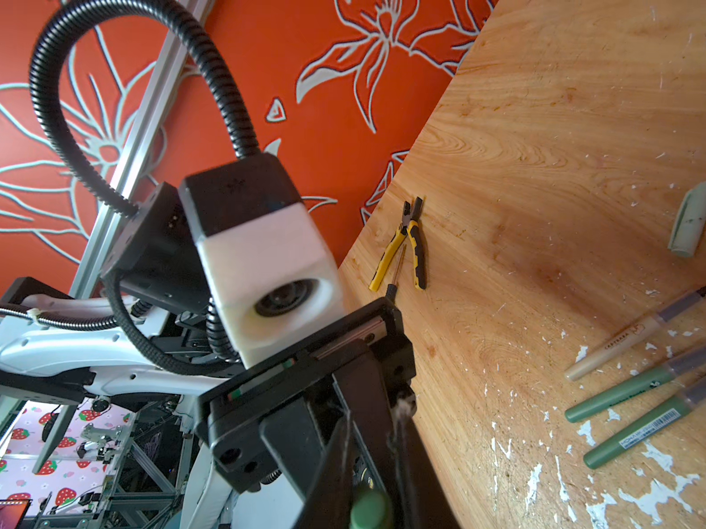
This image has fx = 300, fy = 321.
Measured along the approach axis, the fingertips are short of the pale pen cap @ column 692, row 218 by 15.9 cm.
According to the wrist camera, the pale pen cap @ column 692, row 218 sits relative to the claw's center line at 0.9 cm up.
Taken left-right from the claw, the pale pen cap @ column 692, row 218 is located 25.0 cm to the right.
